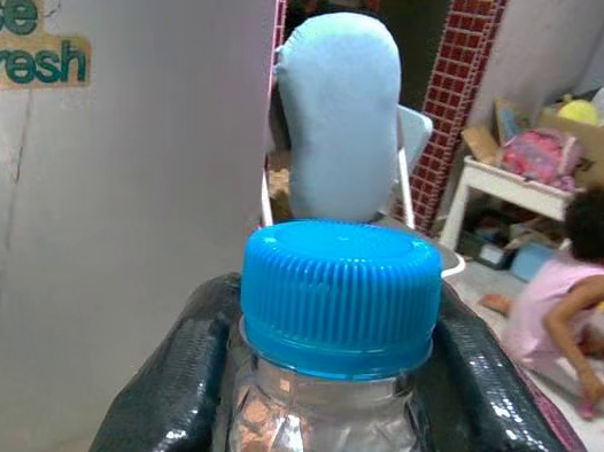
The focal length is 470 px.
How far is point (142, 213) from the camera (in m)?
0.566
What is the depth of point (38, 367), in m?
0.573
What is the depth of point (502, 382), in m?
0.063
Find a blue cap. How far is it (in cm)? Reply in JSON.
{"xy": [342, 297], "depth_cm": 6.1}
